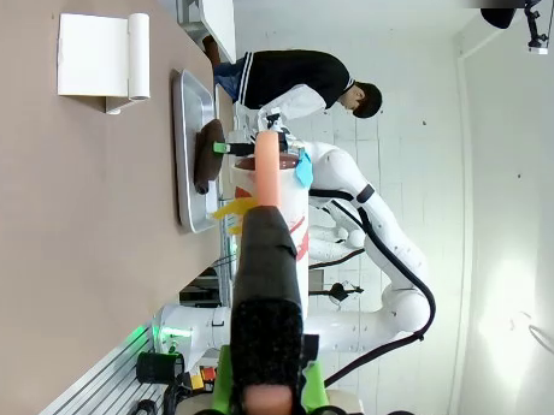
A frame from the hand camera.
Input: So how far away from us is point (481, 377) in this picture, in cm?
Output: 324.6
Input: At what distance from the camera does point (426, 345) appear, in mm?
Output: 3771
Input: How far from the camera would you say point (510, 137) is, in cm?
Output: 278.1
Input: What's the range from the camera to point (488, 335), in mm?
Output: 3165
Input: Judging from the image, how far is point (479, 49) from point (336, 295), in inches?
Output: 88.7
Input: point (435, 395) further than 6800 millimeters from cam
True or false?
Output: false
